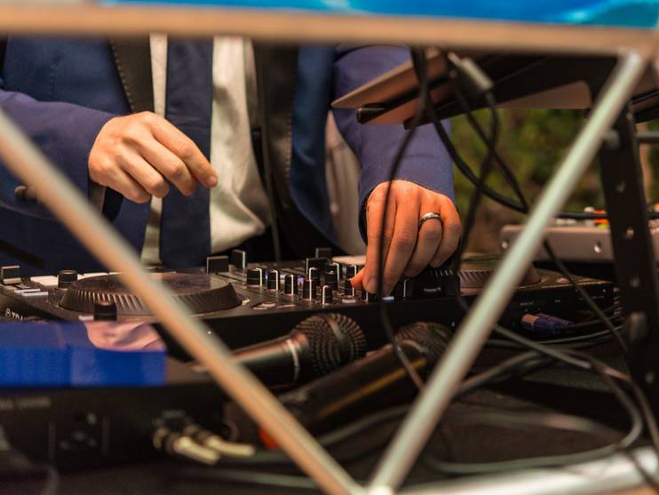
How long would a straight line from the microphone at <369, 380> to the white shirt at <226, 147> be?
3.6 feet
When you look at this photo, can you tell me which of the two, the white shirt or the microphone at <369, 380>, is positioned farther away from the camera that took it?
the white shirt
